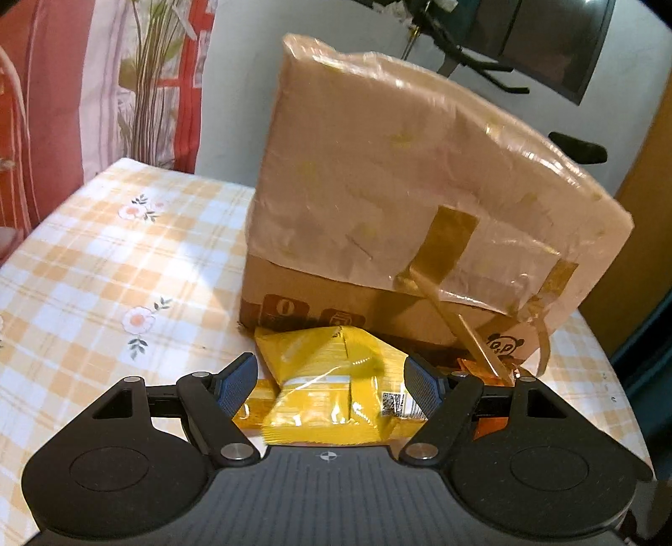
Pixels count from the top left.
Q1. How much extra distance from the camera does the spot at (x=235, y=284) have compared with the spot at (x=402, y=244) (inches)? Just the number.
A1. 4.1

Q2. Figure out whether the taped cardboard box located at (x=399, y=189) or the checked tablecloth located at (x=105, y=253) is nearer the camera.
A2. taped cardboard box

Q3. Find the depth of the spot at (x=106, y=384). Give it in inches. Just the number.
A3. 7.1

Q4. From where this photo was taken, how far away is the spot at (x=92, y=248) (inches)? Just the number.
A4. 10.5

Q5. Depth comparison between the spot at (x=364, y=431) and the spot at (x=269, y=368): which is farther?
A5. spot at (x=269, y=368)

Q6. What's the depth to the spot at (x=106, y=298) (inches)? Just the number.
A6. 9.1

